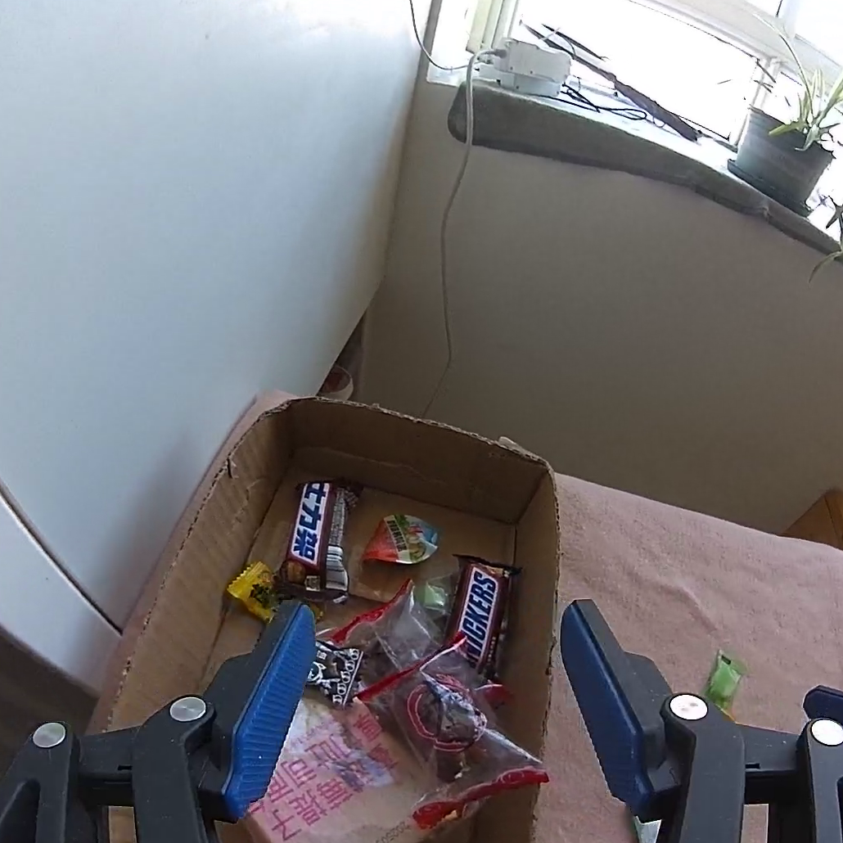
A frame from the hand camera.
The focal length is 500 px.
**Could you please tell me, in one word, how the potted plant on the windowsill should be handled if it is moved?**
Gently

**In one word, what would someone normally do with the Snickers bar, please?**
Eat

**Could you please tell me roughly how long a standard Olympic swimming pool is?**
About 50 metres

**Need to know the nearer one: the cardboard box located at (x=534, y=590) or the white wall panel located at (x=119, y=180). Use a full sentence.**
From the camera's viewpoint, the closer of the cardboard box located at (x=534, y=590) and the white wall panel located at (x=119, y=180) is the white wall panel.

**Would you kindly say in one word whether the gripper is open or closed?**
Open

